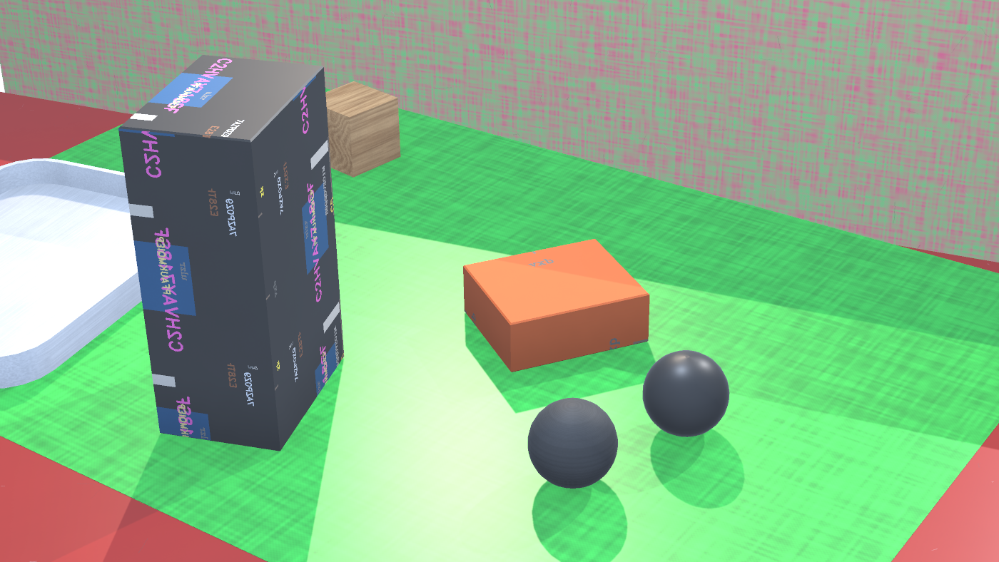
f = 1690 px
From this vantage point, how far off is the block seen at 362,128? (Unit: inches) Use a full sentence. Answer: The distance between the lens and the block seen at 362,128 is 43.2in.
Tell me which of the ball seen at 686,393 and pixel 649,160 is more distant from the lens. Use a full sentence. Answer: Out of the ball seen at 686,393 and pixel 649,160, the one further from the camera is pixel 649,160.
Tell me the distance from the viewpoint to pixel 925,114. (Unit: inches) Tell me briefly. Answer: Pixel 925,114 appears at a camera distance of 51.8in.
What is the Euclidean distance between the block seen at 362,128 and the ball seen at 686,393? (Unit: inches) Use a full sentence. Answer: The estimated distance from the ball seen at 686,393 to the block seen at 362,128 is 14.5in.
Tell me the distance from the viewpoint to the box seen at 555,304. (Unit: inches) Use a full sentence. Answer: In this image, the depth of the box seen at 555,304 is roughly 35.2in.
In the actual world, pixel 217,312 is how far from pixel 925,114? (Unit: inches) Tell me briefly. Answer: The straight-line distance between pixel 217,312 and pixel 925,114 is 27.9in.
Please tell me the depth of pixel 145,90 as seen from the camera. (Unit: inches) Tell me briefly. Answer: From the viewpoint of this photo, pixel 145,90 is 63.6in away.
